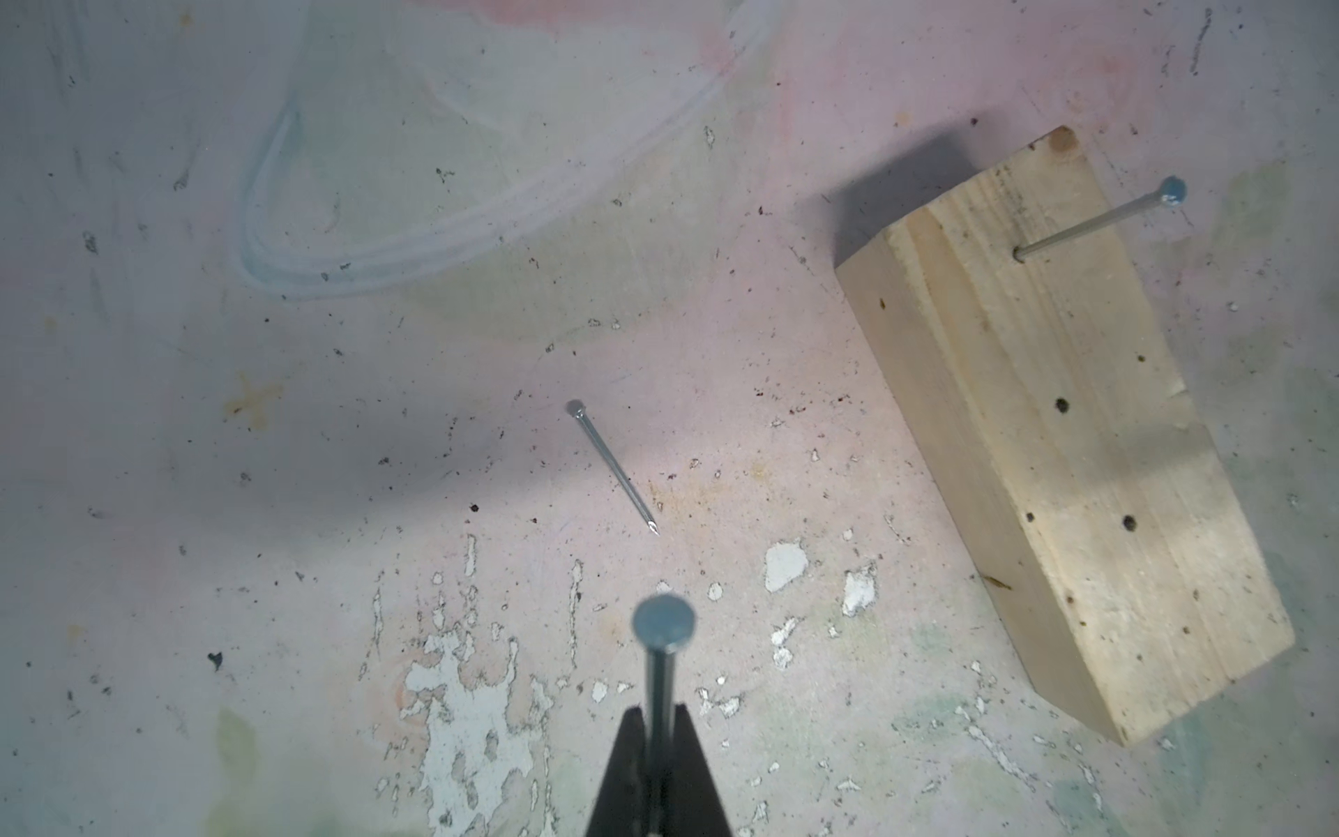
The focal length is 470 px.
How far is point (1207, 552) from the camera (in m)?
0.171
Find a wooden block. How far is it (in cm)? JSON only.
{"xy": [1025, 358], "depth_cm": 16.6}
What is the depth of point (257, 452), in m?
0.191
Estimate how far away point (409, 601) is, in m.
0.195
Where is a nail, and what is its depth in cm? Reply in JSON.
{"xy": [1090, 224], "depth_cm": 14.1}
